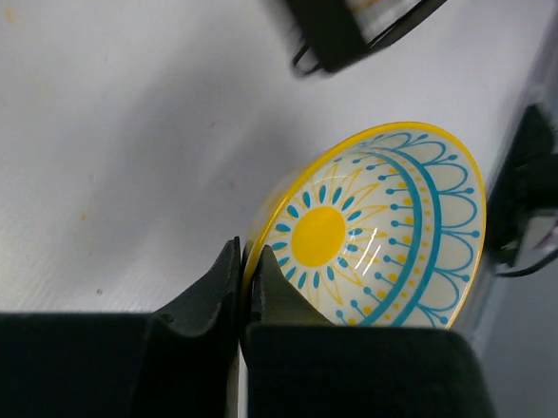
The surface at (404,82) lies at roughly 33 centimetres from the camera.
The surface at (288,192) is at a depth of 12 centimetres.
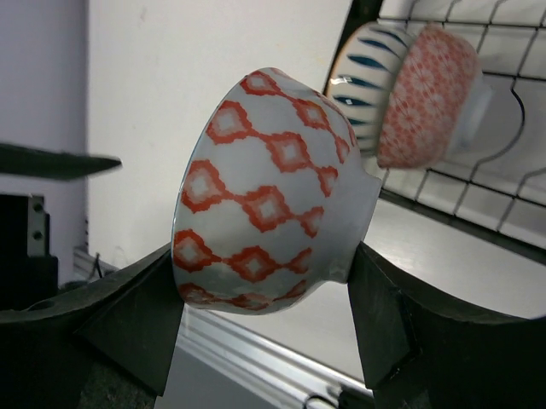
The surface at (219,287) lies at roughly 12 centimetres from the camera.
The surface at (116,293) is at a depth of 8 centimetres.
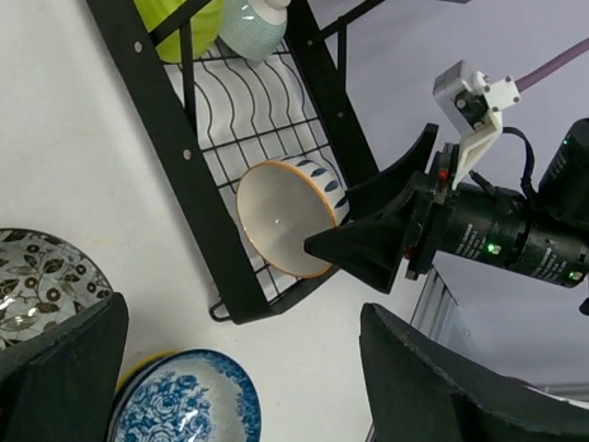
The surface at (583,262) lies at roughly 36 centimetres from the camera.
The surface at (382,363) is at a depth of 12 centimetres.
